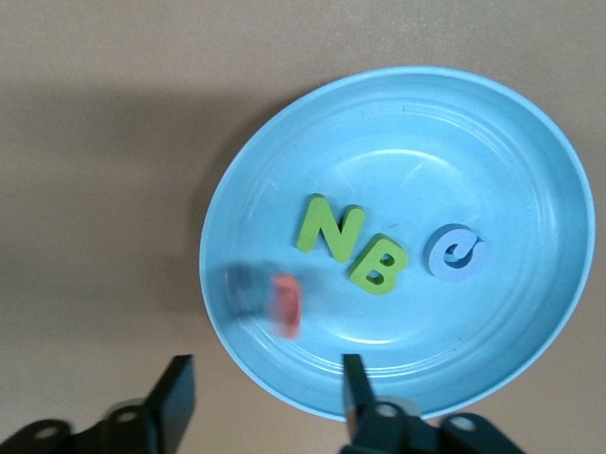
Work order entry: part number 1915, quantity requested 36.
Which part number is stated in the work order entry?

Part number 1915

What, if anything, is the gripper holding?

The gripper does not appear to be holding anything.

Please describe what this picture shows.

The picture shows a round blue plate on a plain beige surface, holding two green letters, a pale blue curled piece and a blurred red object, with the dark jaws of a gripper at the lower edge.

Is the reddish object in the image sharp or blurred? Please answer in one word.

Blurred

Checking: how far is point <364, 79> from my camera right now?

around 17.1cm

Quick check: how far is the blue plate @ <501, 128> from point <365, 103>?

around 6.8cm

